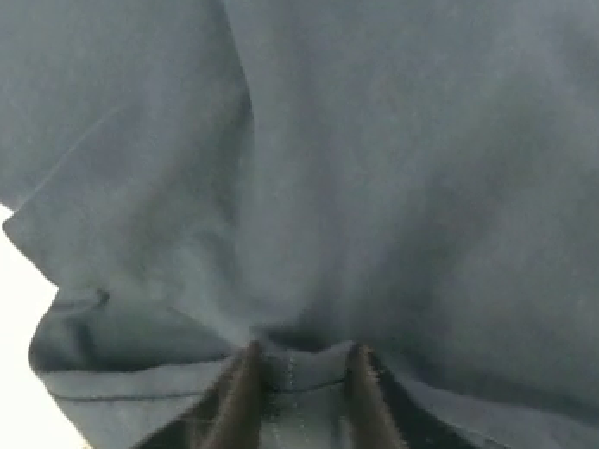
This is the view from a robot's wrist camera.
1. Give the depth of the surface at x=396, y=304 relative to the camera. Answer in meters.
approximately 0.162 meters
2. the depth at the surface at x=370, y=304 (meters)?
approximately 0.161 meters
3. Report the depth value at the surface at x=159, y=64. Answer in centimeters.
approximately 16.1 centimeters
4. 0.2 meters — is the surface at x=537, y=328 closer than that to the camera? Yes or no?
yes
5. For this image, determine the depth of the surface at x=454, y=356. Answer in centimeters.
approximately 16.3 centimeters
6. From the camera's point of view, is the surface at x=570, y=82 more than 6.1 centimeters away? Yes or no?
yes
